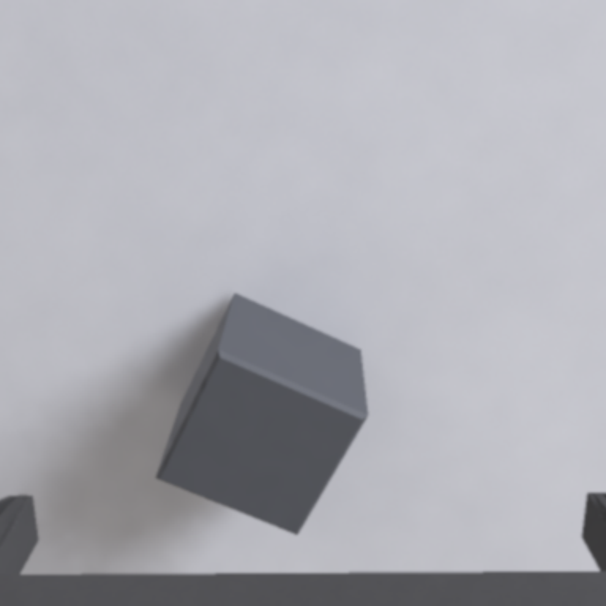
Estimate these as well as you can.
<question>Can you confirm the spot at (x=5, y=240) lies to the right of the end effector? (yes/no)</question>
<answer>no</answer>
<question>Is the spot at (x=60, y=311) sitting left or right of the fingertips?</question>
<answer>For the spot at (x=60, y=311), it's left.</answer>
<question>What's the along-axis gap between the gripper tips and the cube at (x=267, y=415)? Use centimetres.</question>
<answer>3.2 centimetres in the pointing direction.</answer>
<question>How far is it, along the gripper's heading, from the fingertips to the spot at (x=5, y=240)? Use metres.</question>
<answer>Close to 0.067 metres.</answer>
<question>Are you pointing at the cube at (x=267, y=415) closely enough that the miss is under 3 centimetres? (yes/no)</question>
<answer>yes</answer>
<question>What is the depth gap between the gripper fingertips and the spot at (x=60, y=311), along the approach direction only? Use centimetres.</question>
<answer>I'd say 6.8 centimetres.</answer>
